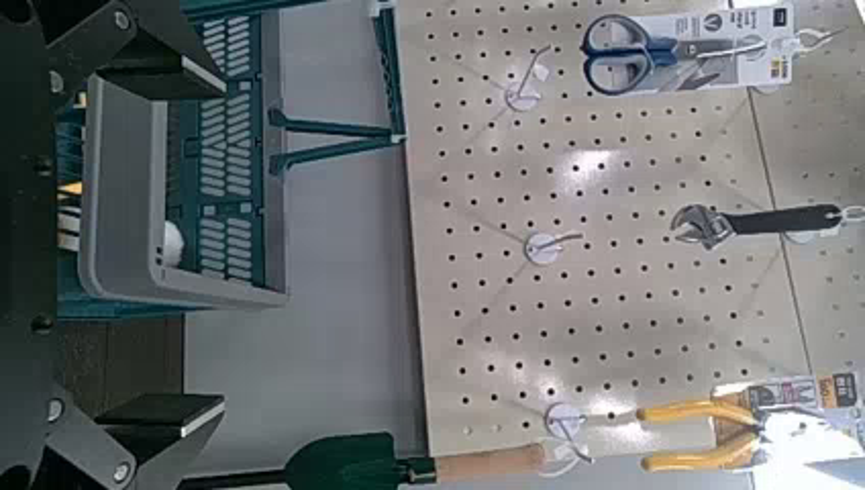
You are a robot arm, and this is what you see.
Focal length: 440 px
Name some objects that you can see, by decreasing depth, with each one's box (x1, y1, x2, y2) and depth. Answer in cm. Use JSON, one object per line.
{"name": "white pegboard hook", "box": [775, 27, 847, 55], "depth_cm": 51.3}
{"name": "white pegboard hook", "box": [504, 45, 553, 112], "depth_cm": 49.7}
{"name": "beige pegboard", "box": [753, 0, 865, 372], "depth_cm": 49.5}
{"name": "white pegboard hook", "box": [524, 233, 583, 265], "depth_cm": 46.6}
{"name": "beige pegboard", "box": [398, 0, 808, 455], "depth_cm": 46.5}
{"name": "white pegboard hook", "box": [541, 404, 596, 478], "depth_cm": 43.8}
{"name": "blue scissors", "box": [581, 14, 741, 96], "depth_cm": 40.9}
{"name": "yellow pliers", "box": [637, 400, 763, 472], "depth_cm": 35.8}

